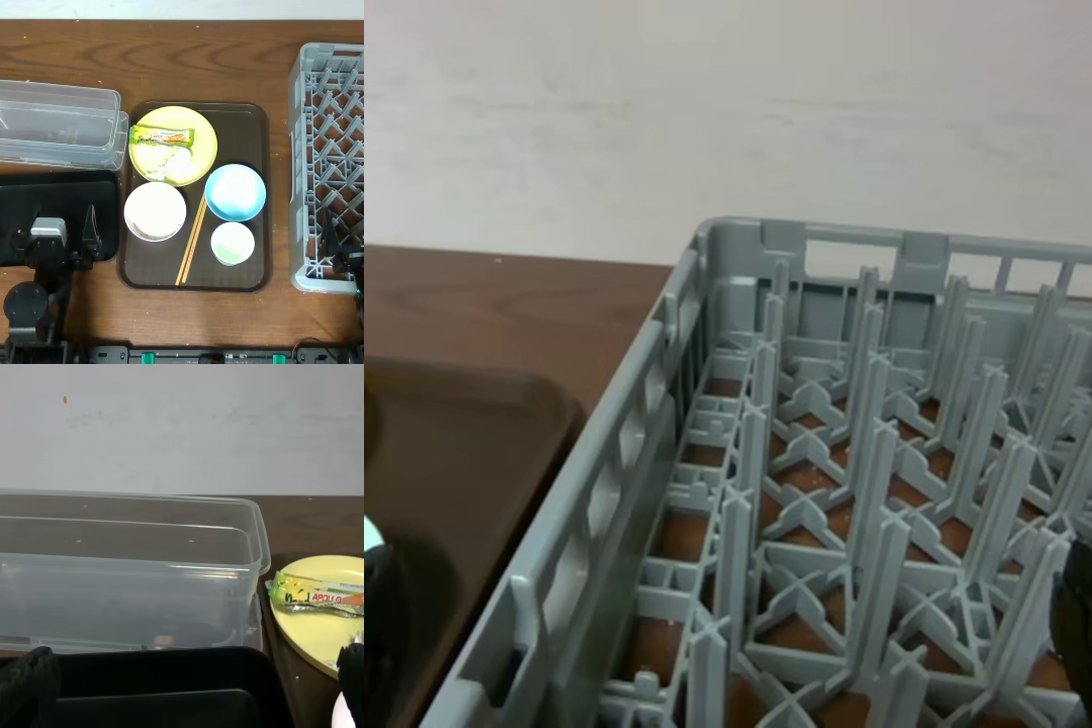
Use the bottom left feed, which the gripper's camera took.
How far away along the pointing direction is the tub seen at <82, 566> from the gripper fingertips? ~15.0cm
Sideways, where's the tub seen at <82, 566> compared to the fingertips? left: 8.8cm
